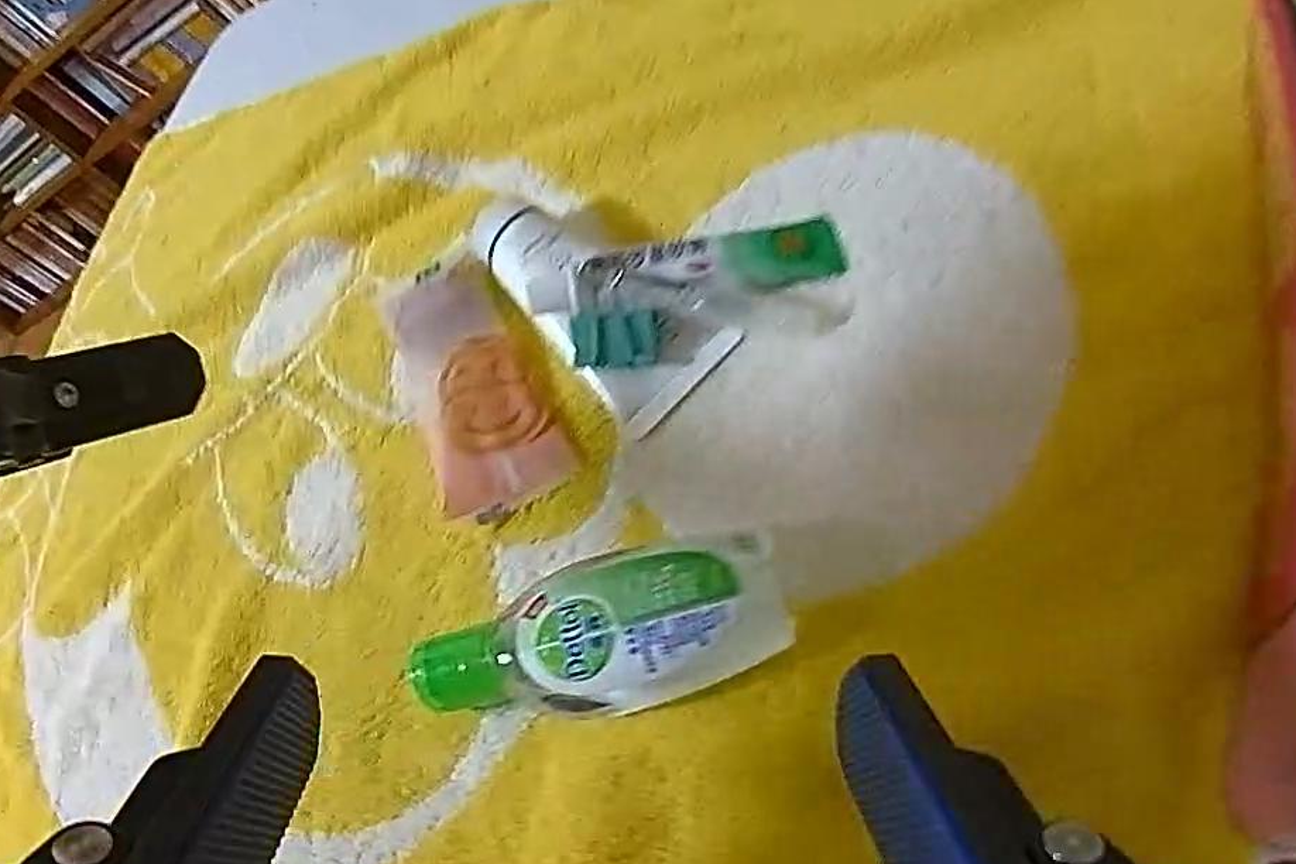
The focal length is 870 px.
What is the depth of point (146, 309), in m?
0.44
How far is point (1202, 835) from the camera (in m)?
0.14
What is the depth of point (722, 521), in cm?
23.3
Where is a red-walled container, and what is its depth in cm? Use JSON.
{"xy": [1286, 355], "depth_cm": 15.2}
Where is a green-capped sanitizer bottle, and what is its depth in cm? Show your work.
Pixel: (637, 623)
Edges: (572, 565), (619, 714)
Size in pixels = sqrt((619 - 572)**2 + (714 - 565)**2) = 156 px
Real size ~ 4.0 cm
Depth = focal length * real size / size in pixels = 870 * 4.0 / 156 = 22.3 cm
